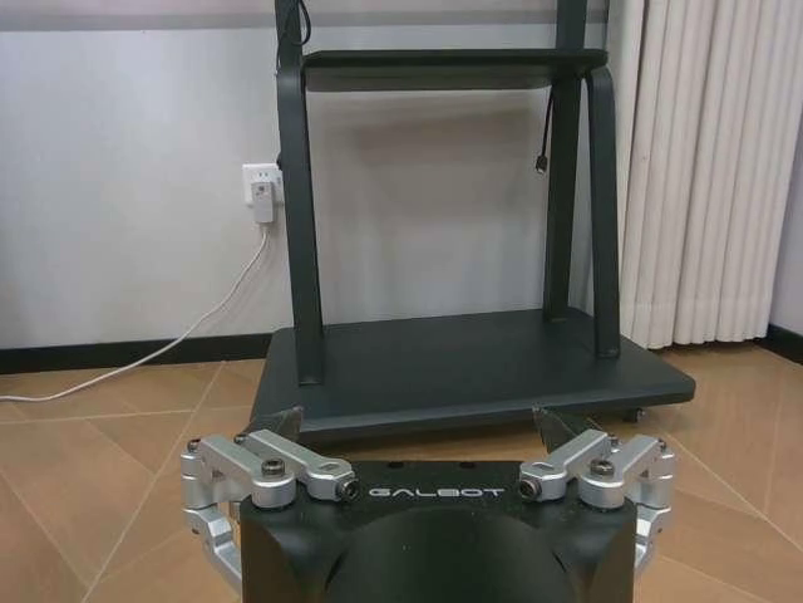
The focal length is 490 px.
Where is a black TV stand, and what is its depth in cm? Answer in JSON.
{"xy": [366, 380], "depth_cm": 82.0}
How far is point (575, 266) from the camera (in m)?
1.121
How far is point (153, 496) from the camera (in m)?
0.679
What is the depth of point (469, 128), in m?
1.040
